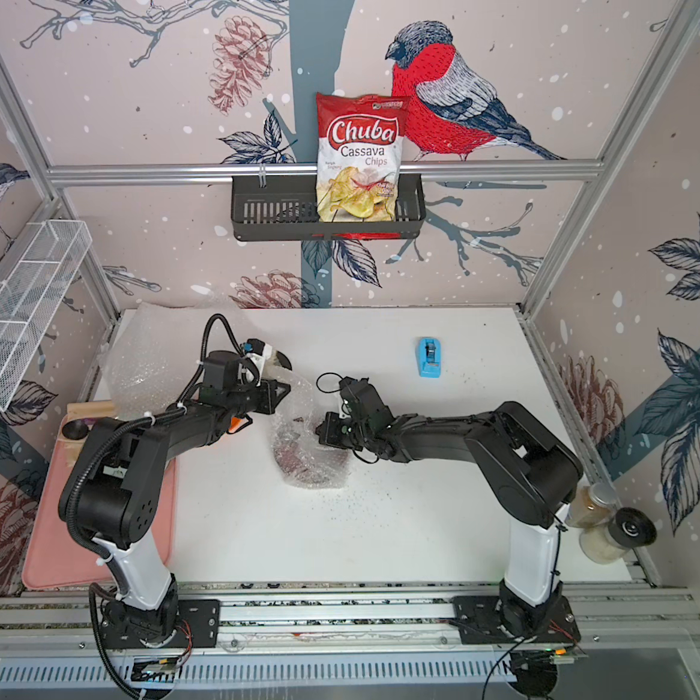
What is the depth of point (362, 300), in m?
1.244
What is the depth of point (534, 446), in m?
0.538
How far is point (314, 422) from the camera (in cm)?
94.7
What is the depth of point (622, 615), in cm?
76.6
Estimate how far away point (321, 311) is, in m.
1.252
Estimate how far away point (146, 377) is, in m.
1.013
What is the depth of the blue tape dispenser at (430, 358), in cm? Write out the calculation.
Edge pixels: (430, 336), (430, 380)
Actual size ≈ 11.2 cm
Size in the image = 380 - 336 = 44 px
Focal length ≈ 440 px
Distance from the camera = focal length · actual size / size in the image = 440 · 11.2 / 44 = 112.0 cm
